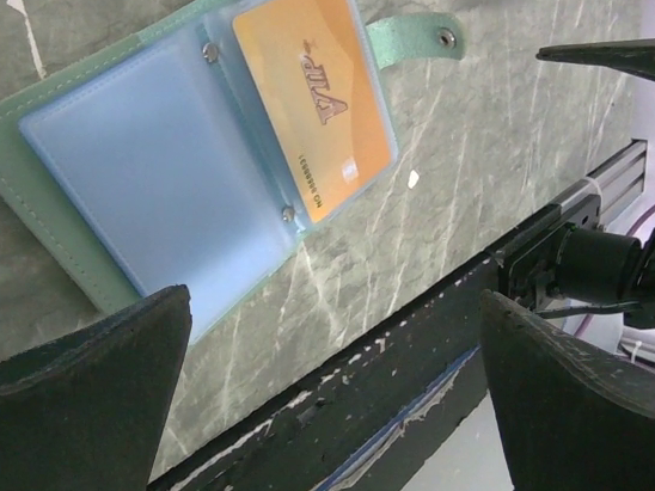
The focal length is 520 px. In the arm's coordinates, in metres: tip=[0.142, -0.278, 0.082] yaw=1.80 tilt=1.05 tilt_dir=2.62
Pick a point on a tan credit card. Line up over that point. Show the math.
Tan credit card: pixel (297, 32)
Where the gripper would land: (210, 264)
Error right in the image ~ 0.035 m
Error up in the image ~ 0.083 m
Image right, in the arm's axes = (cos(yaw), sin(yaw)) = (cos(1.80), sin(1.80)) = (-0.227, 0.974)
Image up, in the arm's axes = (-sin(yaw), cos(yaw)) = (-0.974, -0.227)
Move = error right * image right + error up * image up = 0.035 * (-0.227, 0.974) + 0.083 * (-0.974, -0.227) = (-0.089, 0.015) m
Goal = tip + move = (0.142, -0.278) + (-0.089, 0.015) = (0.053, -0.263) m
Distance to move = sqrt((-0.089)**2 + 0.015**2) = 0.090 m
Lined up before moving (within 0.02 m)? 0.090 >= 0.02, so no
